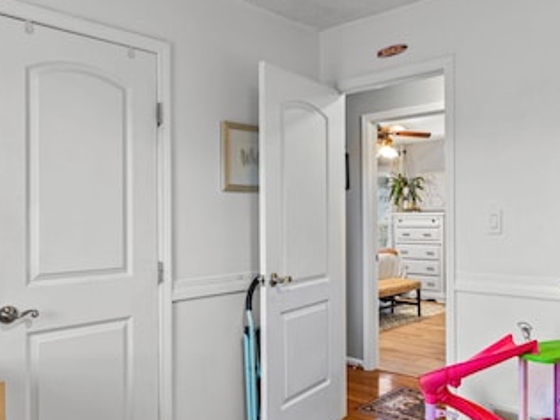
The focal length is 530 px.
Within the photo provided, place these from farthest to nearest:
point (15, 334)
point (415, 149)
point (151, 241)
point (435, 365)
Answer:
point (415, 149)
point (435, 365)
point (151, 241)
point (15, 334)

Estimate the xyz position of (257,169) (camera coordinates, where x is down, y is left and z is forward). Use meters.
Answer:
(-0.23, 0.11, 3.01)

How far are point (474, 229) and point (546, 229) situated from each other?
0.37 meters

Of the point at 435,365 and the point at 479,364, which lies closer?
the point at 479,364

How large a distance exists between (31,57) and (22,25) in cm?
12

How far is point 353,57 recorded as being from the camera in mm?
3243

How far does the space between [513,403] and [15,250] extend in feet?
7.61

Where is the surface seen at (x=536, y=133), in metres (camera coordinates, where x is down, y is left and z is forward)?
(-0.37, -1.24, 2.42)

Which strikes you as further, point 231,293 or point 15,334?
point 231,293

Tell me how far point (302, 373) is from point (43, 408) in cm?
131

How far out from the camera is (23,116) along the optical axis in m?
2.16

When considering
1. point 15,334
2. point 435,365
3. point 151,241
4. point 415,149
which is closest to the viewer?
point 15,334

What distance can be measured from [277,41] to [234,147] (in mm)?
758

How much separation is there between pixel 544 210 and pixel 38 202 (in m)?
2.22

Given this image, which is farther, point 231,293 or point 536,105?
point 231,293

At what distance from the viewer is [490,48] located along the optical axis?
258cm

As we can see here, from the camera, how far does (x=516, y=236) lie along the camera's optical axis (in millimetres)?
2479

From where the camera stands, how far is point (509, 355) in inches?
83.2

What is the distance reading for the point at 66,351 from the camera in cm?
227

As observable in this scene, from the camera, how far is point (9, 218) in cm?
213

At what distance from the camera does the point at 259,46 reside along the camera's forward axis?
9.97 ft

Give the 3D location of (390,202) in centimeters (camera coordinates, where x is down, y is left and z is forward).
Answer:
(-12, -177, 818)

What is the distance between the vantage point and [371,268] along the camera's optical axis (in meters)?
4.38
